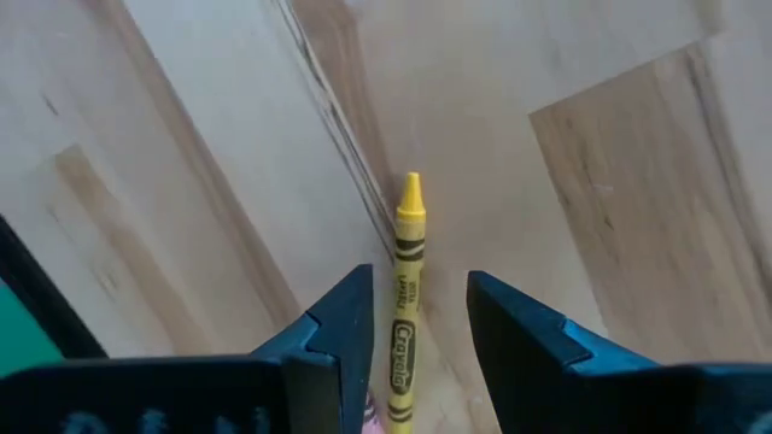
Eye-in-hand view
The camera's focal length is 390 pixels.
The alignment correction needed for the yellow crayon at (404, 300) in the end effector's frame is 7 mm to the left and 10 mm down.
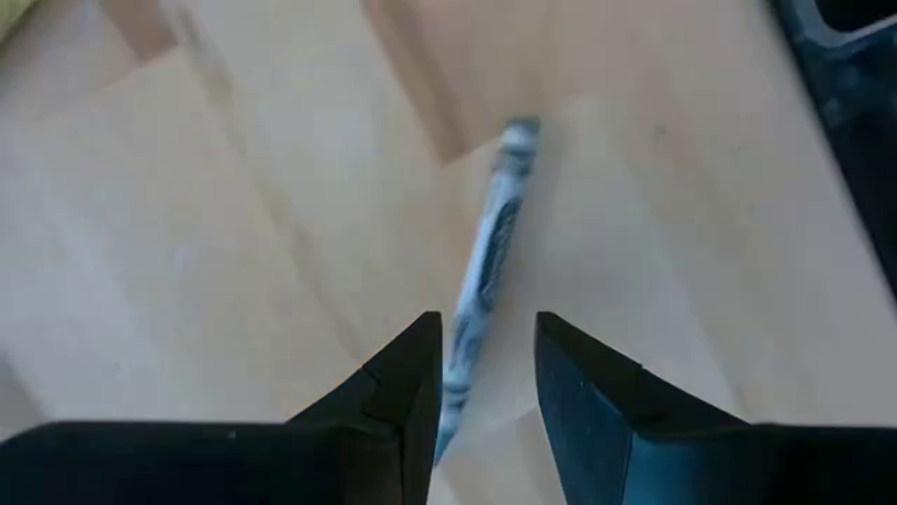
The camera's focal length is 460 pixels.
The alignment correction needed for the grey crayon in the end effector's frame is 1 mm to the left and 12 mm up.
